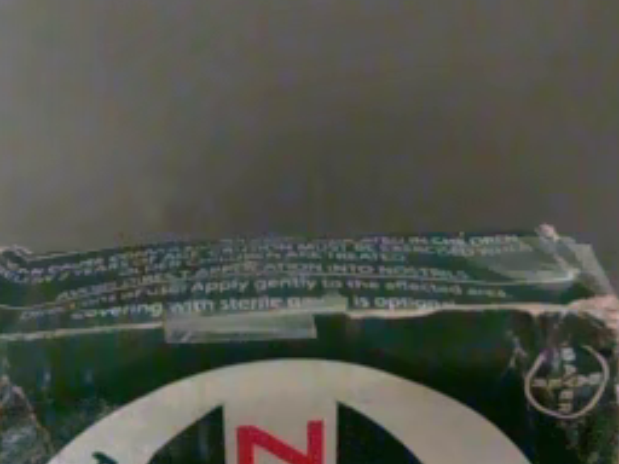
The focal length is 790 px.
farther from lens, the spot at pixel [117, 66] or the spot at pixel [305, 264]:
the spot at pixel [117, 66]
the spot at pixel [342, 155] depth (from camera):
4.9 inches
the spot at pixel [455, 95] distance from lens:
4.9 inches
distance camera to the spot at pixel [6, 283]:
2.8 inches
